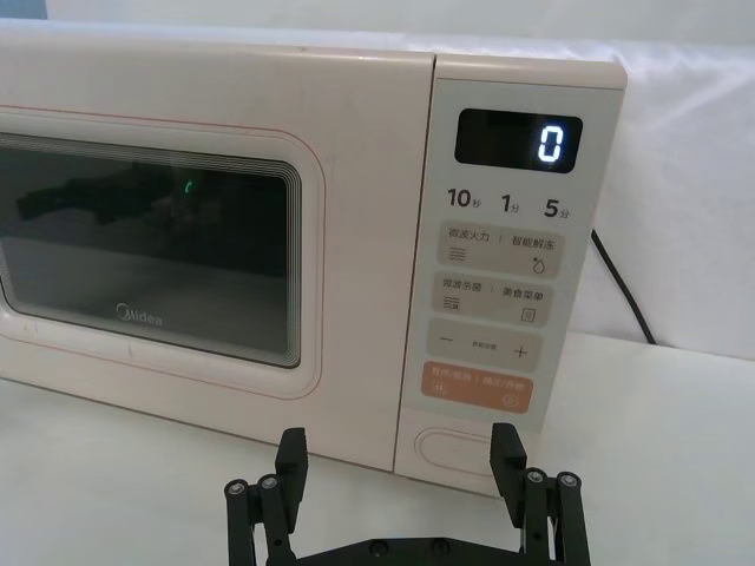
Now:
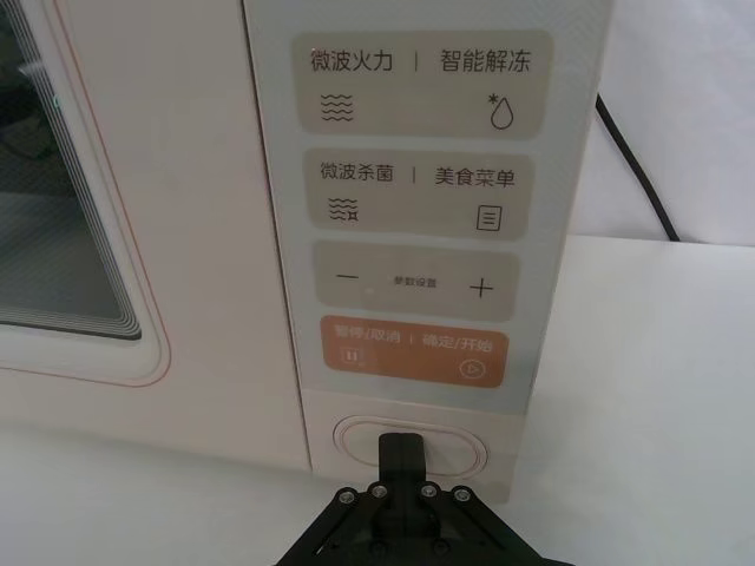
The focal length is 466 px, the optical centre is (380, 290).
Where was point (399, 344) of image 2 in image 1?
[469, 382]
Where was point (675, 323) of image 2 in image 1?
[646, 402]
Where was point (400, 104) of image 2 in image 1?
[490, 256]
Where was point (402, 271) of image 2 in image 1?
[477, 339]
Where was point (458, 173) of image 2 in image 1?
[514, 291]
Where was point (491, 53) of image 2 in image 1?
[536, 240]
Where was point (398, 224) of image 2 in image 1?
[479, 313]
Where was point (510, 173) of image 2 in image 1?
[541, 294]
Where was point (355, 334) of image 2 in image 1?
[443, 373]
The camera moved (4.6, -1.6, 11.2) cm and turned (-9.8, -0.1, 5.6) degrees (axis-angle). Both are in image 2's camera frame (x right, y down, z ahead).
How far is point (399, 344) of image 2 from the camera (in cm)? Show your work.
Same point in image 1: (469, 382)
Lens distortion: small
Corrected for the turn = (469, 382) rotated by (9.8, 0.1, -5.6) degrees = (473, 292)
Shift in x = 473 - 399 = 74 px
Pixels from centre = 473 - 380 = 93 px
Depth = (focal length · move right - pixels from centre · move ahead) / shift = (466 · 4.6 - 93 · 11.2) / 74 = (2143.6 - 1041.6) / 74 = 1102 / 74 = 14.9 cm
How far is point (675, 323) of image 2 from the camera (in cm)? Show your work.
Same point in image 1: (646, 402)
Lens distortion: small
Corrected for the turn = (646, 402) rotated by (9.8, 0.1, -5.6) degrees = (647, 295)
Shift in x = 647 - 675 = -28 px
Pixels from centre = 647 - 380 = 267 px
Depth = (focal length · move right - pixels from centre · move ahead) / shift = (466 · 4.6 - 267 · 11.2) / (-28) = (2143.6 - 2990.4) / (-28) = -846.8 / (-28) = 30.2 cm
